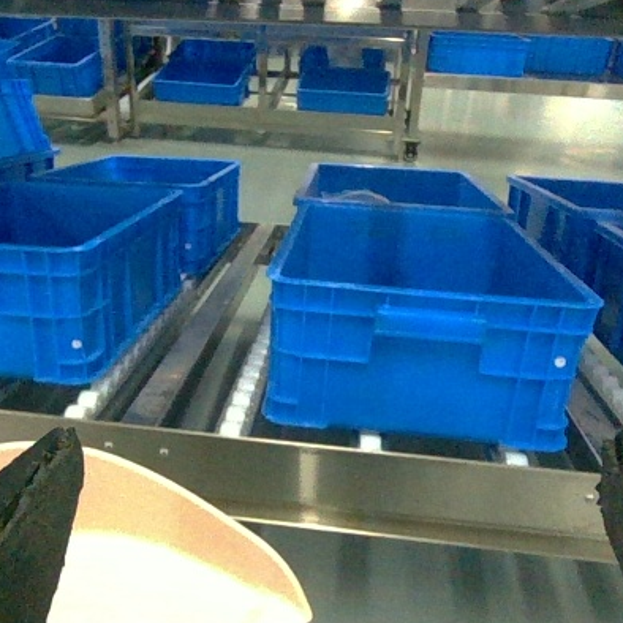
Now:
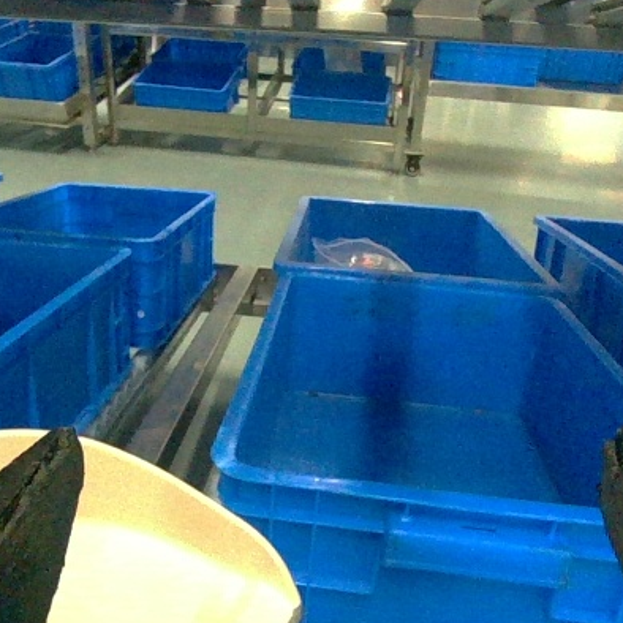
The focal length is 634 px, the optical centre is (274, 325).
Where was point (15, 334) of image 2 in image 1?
[118, 228]
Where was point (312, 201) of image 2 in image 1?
[320, 166]
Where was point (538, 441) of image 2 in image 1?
hidden
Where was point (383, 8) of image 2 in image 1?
[377, 4]
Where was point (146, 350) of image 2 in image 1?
[192, 275]
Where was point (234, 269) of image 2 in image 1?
[256, 226]
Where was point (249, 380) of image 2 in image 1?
[281, 256]
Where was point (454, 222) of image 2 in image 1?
[440, 181]
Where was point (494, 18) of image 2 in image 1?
[466, 9]
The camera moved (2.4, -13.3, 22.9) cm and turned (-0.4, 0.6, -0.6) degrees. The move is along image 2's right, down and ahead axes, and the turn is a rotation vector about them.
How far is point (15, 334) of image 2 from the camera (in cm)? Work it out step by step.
Same point in image 1: (118, 228)
Lens distortion: small
With the camera's turn undone = (118, 228) rotated by (0.4, -0.6, 0.6) degrees = (112, 222)
Disparity in y = 222 - 334 = -112 px
Pixels from centre = 222 - 325 = -103 px
Depth = (focal length × move down - pixels from centre × move ahead) / disparity = (634 × (-13.3) - (-103) × 22.9) / (-112) = (-8432.2 - (-2358.7)) / (-112) = -6073.5 / (-112) = 54.2 cm
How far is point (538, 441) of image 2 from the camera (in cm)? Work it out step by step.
Same point in image 1: hidden, so can't triangulate
Estimated depth ≈ 70.1 cm
